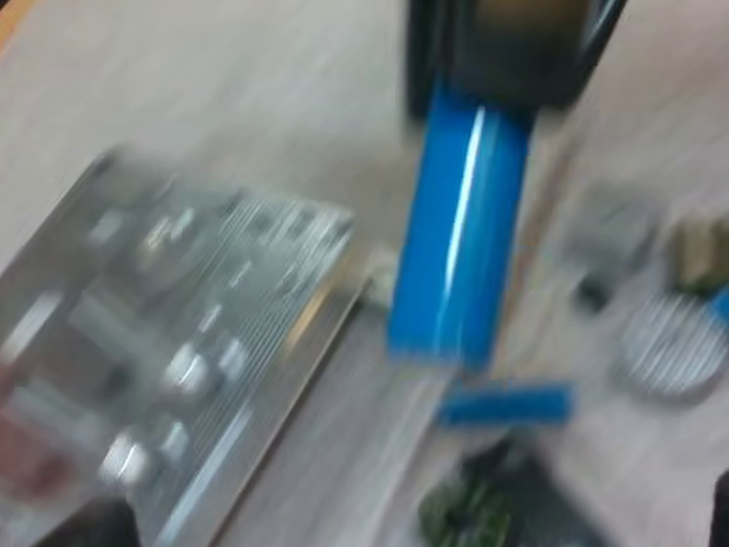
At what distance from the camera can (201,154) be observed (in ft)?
1.870

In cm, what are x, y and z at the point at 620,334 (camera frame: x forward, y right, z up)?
(39.8, 12.0, -2.9)

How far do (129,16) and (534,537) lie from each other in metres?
0.508

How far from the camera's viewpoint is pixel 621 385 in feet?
1.344

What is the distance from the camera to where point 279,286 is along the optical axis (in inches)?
16.70

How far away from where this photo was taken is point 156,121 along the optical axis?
59.9cm

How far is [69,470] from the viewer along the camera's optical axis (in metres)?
0.398

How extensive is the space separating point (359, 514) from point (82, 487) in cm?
12.7

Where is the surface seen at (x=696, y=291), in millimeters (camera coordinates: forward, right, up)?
(398, 155, -8)

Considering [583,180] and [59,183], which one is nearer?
[583,180]

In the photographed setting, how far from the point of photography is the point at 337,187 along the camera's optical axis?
0.525 metres

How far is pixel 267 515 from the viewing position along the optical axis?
418 millimetres

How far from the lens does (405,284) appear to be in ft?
0.439

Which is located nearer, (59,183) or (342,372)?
(342,372)

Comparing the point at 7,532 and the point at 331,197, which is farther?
the point at 331,197

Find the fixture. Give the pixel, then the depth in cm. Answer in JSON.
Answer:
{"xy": [164, 354], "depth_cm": 42.0}

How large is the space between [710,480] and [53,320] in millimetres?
329

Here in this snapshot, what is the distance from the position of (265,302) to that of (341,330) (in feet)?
0.190

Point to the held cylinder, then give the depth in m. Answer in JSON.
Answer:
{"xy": [464, 232], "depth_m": 0.132}
